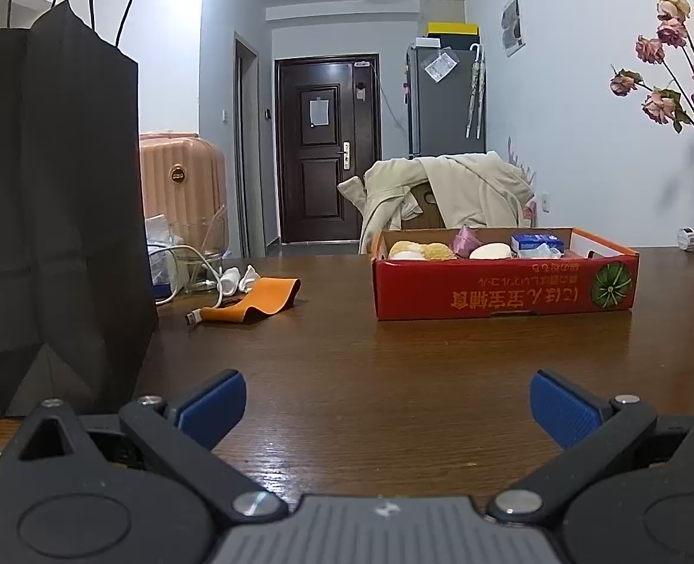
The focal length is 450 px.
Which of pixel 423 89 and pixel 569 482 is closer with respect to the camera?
pixel 569 482

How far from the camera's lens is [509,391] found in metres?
0.334

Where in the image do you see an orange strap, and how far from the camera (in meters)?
(260, 301), 0.573 meters

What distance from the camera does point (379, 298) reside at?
0.500 m

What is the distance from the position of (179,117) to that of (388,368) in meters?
2.855

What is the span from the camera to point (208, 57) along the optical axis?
9.101 feet

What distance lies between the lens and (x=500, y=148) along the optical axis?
272.4cm

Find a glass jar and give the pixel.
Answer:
(200, 253)

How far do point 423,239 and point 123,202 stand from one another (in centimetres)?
45.4

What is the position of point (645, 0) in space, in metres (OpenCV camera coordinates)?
(0.861, -0.831, 0.904)

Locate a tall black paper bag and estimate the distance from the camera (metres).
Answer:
(56,199), 0.275 metres

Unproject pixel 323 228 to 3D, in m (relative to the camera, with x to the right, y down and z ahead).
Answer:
(-0.264, -0.601, 5.048)

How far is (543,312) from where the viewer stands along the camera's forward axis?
1.602 feet

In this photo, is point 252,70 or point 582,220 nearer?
point 582,220

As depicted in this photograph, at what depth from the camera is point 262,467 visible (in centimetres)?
26.5

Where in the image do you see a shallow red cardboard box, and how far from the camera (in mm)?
[503, 286], 481 mm

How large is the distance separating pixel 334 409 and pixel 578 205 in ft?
5.455

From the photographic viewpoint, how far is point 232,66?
11.052 feet

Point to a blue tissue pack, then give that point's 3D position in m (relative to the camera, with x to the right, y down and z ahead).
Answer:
(537, 244), at (0.285, -0.055, 0.629)

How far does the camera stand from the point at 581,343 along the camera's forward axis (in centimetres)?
40.5

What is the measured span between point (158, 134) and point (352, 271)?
432mm

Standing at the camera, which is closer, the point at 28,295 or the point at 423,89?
the point at 28,295
